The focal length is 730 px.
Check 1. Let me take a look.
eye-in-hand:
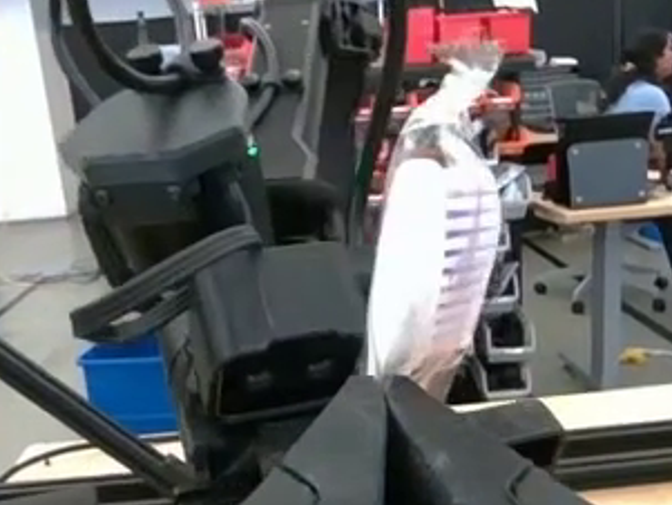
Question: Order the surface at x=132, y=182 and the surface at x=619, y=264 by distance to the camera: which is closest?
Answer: the surface at x=132, y=182

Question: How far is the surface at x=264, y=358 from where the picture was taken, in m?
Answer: 0.21 m

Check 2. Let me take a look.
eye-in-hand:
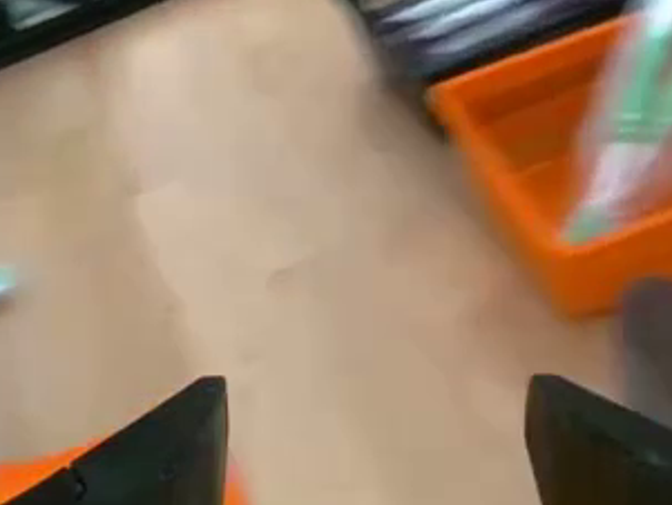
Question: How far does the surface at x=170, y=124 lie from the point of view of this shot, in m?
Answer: 0.44 m

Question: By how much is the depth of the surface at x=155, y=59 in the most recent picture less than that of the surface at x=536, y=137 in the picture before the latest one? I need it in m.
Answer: 1.74 m

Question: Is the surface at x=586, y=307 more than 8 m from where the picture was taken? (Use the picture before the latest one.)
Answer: no

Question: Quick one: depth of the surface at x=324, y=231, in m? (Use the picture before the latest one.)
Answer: 0.32 m

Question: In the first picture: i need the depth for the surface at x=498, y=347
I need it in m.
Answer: 2.31 m

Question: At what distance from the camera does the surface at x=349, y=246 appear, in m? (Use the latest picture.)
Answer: 0.34 m

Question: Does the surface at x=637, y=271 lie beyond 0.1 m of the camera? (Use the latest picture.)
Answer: yes

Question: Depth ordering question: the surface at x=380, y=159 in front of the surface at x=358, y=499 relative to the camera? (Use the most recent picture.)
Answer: no

